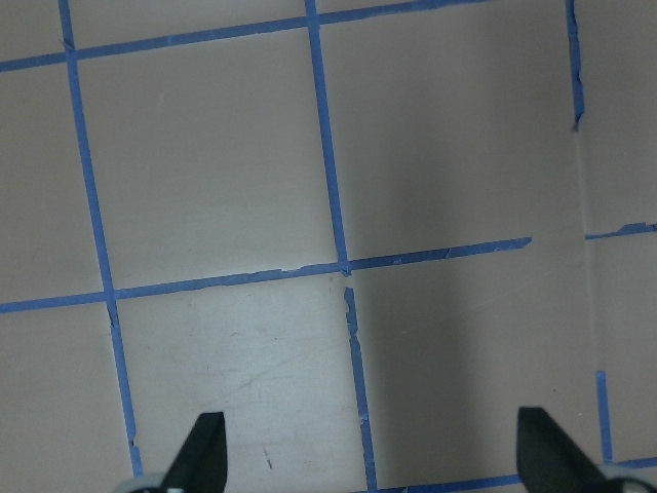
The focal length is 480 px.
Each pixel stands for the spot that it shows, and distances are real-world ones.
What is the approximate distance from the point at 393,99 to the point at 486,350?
0.266m

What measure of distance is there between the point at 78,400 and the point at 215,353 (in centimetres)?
15.2

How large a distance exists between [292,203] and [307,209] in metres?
0.016

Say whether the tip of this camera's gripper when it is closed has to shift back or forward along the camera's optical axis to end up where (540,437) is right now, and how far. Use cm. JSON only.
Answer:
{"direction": "back", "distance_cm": 3.2}

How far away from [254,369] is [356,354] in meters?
0.106

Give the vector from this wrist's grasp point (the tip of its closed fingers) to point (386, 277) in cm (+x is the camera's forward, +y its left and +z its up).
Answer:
(31.6, -4.3, 2.8)

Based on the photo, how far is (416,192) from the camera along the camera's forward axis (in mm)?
469

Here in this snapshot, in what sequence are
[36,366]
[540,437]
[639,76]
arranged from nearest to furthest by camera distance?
[540,437]
[639,76]
[36,366]

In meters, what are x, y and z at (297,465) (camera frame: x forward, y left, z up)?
(0.494, 0.035, -0.225)

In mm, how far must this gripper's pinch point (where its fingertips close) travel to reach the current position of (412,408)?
349

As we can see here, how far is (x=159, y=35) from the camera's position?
0.463 meters

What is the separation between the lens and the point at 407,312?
47.8cm

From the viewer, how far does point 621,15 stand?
45.0 cm

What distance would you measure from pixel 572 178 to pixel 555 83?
0.092 meters

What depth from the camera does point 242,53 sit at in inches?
18.20

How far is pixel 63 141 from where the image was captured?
47.3 cm

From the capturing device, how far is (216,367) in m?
0.488

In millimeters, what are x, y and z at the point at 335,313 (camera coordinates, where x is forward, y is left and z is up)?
(480, -4, -66)

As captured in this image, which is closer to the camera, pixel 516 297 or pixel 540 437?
pixel 540 437

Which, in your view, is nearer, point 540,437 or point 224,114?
point 540,437

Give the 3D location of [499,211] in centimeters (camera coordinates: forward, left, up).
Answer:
(46.8, -16.5, 3.7)

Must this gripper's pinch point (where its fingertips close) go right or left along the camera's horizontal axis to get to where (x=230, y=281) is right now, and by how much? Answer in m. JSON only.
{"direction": "left", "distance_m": 0.114}

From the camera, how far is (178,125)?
0.469 metres

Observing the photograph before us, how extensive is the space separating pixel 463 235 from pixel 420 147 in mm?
97

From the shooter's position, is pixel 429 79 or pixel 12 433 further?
pixel 12 433

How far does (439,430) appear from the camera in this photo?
48.7 centimetres

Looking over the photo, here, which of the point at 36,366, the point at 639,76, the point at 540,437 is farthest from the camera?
the point at 36,366
